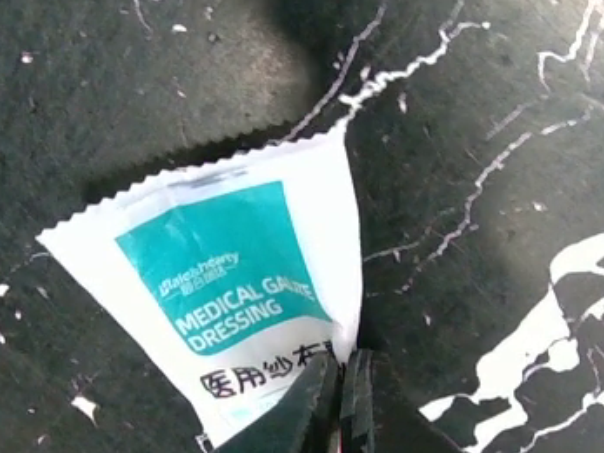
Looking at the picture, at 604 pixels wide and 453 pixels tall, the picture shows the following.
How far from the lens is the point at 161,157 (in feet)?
0.449

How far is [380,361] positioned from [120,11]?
7.9 cm

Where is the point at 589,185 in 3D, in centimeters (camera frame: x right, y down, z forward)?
(5.4, -0.8, 12.5)

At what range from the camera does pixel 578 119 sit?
0.395 ft

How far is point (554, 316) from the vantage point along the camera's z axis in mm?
138

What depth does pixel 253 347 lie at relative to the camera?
0.148 metres

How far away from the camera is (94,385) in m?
0.165

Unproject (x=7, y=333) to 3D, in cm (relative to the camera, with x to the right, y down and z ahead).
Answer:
(-6.6, 2.5, 16.2)

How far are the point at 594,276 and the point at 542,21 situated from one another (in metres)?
0.051

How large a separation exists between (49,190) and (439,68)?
8.0 centimetres

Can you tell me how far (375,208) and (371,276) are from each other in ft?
0.050

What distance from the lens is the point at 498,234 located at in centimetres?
13.2

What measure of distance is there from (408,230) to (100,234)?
0.061 m

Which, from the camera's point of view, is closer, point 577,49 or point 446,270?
point 577,49

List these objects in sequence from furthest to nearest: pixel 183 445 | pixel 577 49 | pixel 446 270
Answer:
pixel 183 445, pixel 446 270, pixel 577 49

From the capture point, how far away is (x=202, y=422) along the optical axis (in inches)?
6.44

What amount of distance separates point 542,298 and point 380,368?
37 millimetres

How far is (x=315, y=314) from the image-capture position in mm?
143

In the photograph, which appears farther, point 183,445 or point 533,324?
point 183,445

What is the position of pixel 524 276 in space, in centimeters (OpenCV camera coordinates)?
(4.5, 1.0, 13.5)

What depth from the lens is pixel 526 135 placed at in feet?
0.404

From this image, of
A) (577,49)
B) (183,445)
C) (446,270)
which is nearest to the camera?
(577,49)

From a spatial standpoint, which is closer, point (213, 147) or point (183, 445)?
point (213, 147)
